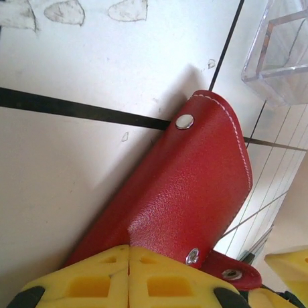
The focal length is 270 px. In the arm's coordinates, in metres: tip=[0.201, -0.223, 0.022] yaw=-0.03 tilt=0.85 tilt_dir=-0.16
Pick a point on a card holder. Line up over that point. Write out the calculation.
Card holder: pixel (192, 201)
Where the gripper would land: (100, 237)
Error right in the image ≈ 0.033 m
Error up in the image ≈ 0.009 m
Image right, in the arm's axes = (cos(yaw), sin(yaw)) = (cos(-0.03), sin(-0.03)) = (1.000, -0.030)
Image up, in the arm's axes = (-sin(yaw), cos(yaw)) = (0.030, 1.000)
Move = error right · image right + error up · image up = 0.033 · (1.000, -0.030) + 0.009 · (0.030, 1.000) = (0.033, 0.008) m
Goal = tip + move = (0.201, -0.223) + (0.033, 0.008) = (0.234, -0.215) m
Distance to move = √(0.033² + 0.008²) = 0.034 m
Lined up before the move (within 0.02 m)? 0.034 ≥ 0.02, so no
